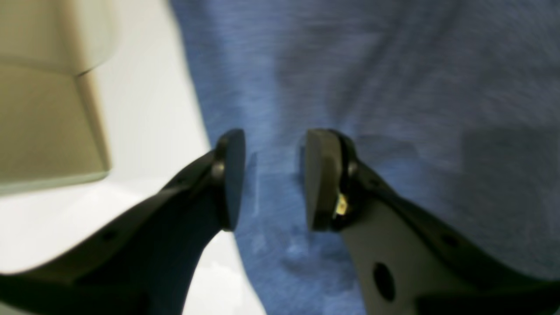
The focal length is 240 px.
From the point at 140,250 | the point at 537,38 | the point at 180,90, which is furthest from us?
the point at 180,90

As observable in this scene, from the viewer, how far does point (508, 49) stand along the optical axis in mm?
135

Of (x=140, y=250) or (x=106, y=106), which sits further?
(x=106, y=106)

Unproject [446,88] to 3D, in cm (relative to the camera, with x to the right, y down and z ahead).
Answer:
(10.0, -4.4, 14.6)

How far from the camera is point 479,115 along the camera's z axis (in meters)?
0.14

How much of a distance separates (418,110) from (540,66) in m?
0.07

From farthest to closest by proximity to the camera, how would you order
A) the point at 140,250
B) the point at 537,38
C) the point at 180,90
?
1. the point at 180,90
2. the point at 537,38
3. the point at 140,250

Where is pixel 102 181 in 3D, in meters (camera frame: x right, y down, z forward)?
(-0.175, 0.021, 0.227)

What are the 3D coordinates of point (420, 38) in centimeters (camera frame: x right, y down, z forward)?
(8.3, -7.5, 14.5)

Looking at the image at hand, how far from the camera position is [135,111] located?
204 millimetres

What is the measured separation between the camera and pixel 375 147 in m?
0.16

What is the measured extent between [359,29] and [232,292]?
232 millimetres

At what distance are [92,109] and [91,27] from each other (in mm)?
70

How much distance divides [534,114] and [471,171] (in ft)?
0.15

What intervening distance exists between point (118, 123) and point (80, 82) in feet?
0.17

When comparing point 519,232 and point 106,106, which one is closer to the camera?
point 519,232

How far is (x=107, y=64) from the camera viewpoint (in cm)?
20.3

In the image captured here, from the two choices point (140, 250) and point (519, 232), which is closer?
point (140, 250)

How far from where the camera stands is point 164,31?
0.18 m

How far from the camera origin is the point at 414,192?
16.0 centimetres

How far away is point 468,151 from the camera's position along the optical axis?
149mm

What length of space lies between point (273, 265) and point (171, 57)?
0.604 ft

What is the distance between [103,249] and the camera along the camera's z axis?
0.173ft
